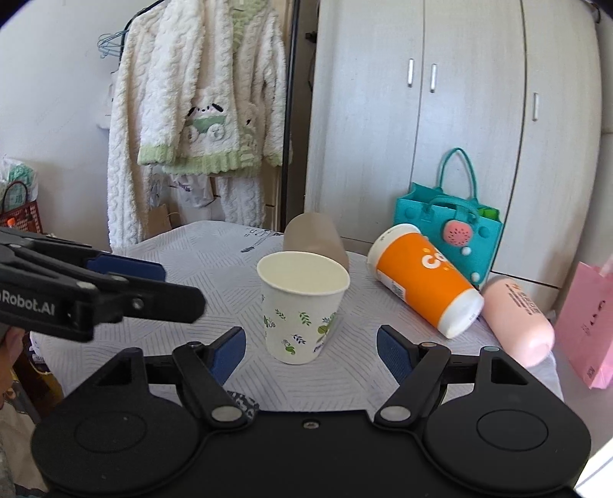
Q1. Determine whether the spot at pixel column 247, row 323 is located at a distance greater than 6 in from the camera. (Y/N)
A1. Y.

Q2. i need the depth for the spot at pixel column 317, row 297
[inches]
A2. 7.7

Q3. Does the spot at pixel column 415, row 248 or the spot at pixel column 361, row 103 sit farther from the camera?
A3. spot at pixel column 361, row 103

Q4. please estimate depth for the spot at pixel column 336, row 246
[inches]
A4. 11.9

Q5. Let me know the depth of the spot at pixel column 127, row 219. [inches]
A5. 31.4

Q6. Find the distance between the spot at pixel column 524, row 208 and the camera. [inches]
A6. 28.8

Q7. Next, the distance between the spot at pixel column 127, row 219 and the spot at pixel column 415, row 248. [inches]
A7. 34.8

